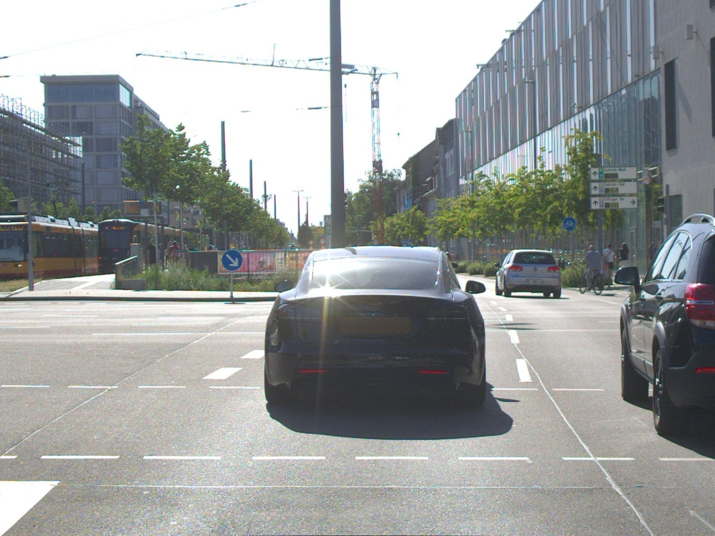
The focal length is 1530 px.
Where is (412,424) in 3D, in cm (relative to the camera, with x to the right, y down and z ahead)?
(46, 128, 1264)

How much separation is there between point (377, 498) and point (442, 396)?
11.5ft

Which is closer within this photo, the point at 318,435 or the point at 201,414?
the point at 318,435

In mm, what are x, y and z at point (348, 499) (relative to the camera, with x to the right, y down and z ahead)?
(-56, 1370, 9110)

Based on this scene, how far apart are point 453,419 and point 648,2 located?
199ft

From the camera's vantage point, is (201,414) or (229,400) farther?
(229,400)

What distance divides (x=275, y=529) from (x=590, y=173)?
5758 centimetres

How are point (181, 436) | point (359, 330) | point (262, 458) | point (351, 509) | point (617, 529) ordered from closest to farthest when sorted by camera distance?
point (617, 529) < point (351, 509) < point (262, 458) < point (181, 436) < point (359, 330)

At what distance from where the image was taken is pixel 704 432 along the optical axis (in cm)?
1140

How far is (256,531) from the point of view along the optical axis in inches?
322

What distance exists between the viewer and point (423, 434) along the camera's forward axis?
12.1 metres

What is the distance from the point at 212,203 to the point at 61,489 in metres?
65.1

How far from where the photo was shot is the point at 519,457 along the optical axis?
10.8 m

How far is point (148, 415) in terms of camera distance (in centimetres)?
1311

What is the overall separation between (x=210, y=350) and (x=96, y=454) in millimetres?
9964

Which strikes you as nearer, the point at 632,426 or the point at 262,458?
the point at 262,458

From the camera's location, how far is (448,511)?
867 cm

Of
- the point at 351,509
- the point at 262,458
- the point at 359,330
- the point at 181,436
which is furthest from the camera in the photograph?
the point at 359,330

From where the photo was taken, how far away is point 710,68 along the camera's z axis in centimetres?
5867

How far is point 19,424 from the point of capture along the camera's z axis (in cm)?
1252

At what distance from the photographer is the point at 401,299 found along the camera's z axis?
41.4 ft

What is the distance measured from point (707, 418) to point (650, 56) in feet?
200

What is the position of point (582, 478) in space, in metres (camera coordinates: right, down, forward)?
(1.45, 1.35, 9.87)
